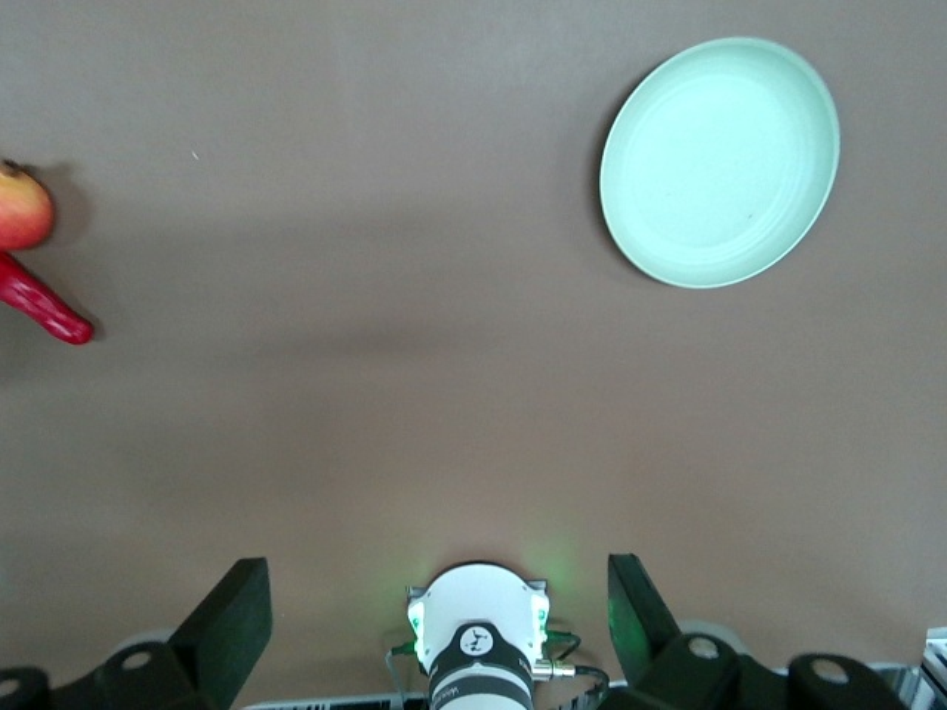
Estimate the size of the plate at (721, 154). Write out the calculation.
True span ≈ 21.9 cm
Edges: (641, 83), (798, 240)
Span in the image = √((798 - 641)² + (240 - 83)²) = 222 px
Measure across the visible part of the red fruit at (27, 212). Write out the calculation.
True span ≈ 6.7 cm
Edges: (27, 175), (27, 247)
Span in the image = 247 - 175 = 72 px
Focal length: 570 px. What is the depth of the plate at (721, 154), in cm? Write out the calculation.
Distance from the camera = focal length · true span / span in the image = 570 · 21.9 / 222 = 56.2 cm
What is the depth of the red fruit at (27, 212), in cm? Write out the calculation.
Distance from the camera = focal length · true span / span in the image = 570 · 6.7 / 72 = 53.0 cm
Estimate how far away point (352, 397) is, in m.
0.645
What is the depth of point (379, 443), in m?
0.668
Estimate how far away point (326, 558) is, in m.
0.733
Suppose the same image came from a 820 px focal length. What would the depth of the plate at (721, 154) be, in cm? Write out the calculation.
Distance from the camera = focal length · true span / span in the image = 820 · 21.9 / 222 = 80.9 cm
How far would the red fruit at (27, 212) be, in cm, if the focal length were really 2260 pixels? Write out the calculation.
Distance from the camera = focal length · true span / span in the image = 2260 · 6.7 / 72 = 210.3 cm
